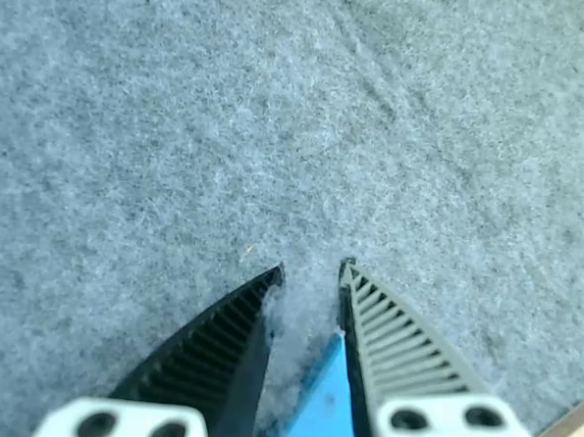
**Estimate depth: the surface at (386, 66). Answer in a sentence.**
The surface at (386, 66) lies at roughly 155 mm from the camera.

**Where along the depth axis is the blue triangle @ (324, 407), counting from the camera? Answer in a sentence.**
From where the picture was taken, the blue triangle @ (324, 407) is about 135 mm away.

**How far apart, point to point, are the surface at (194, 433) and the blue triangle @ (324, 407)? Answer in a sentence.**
From the surface at (194, 433) to the blue triangle @ (324, 407) it is 73 mm.

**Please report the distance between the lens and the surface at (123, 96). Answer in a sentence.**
The camera is separated from the surface at (123, 96) by 134 mm.

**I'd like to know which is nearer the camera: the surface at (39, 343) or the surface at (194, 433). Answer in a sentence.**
From the camera's viewpoint, the closer of the surface at (39, 343) and the surface at (194, 433) is the surface at (194, 433).

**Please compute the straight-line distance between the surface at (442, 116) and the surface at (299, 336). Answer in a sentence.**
A straight line from the surface at (442, 116) to the surface at (299, 336) would be 92 mm long.

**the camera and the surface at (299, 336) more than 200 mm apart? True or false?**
False

